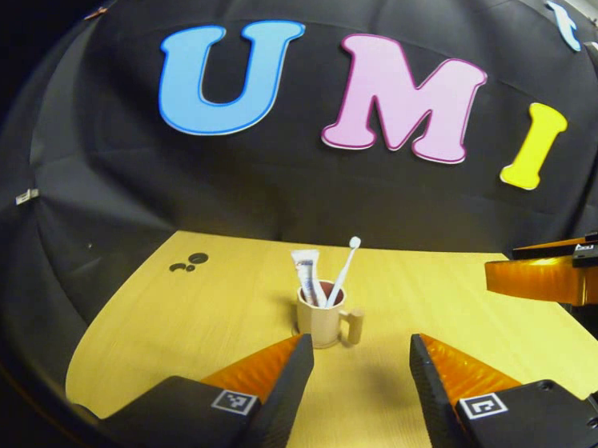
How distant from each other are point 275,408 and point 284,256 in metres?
0.616

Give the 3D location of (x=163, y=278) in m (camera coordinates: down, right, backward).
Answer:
(0.142, -0.337, -0.549)

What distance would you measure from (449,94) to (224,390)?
66.6cm

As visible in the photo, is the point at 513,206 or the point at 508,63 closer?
the point at 508,63

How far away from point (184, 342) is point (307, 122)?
1.827 ft

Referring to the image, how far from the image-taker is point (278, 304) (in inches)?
20.07

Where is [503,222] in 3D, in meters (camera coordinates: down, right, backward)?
(-0.006, 0.629, -0.610)

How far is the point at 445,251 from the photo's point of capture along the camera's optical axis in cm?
69.4

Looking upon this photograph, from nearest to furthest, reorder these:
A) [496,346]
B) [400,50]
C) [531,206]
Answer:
[496,346]
[400,50]
[531,206]

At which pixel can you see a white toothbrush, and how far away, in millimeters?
(340, 278), 422 millimeters

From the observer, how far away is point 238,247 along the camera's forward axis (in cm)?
71.4

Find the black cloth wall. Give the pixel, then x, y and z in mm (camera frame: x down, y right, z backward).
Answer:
(336,187), at (-102, 90, -619)

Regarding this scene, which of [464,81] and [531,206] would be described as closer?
[464,81]

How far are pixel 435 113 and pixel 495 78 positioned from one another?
0.215m

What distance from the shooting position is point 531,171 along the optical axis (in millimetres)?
501

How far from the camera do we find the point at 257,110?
51.3cm

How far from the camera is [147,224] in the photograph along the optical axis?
2.237ft

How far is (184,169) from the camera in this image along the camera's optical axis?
2.007 ft

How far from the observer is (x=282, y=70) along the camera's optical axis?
1.524 feet

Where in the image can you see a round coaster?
[315,346]

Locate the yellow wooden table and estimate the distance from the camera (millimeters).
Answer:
(495, 315), 432 millimeters

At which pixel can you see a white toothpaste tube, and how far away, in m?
[306, 275], 0.390 m
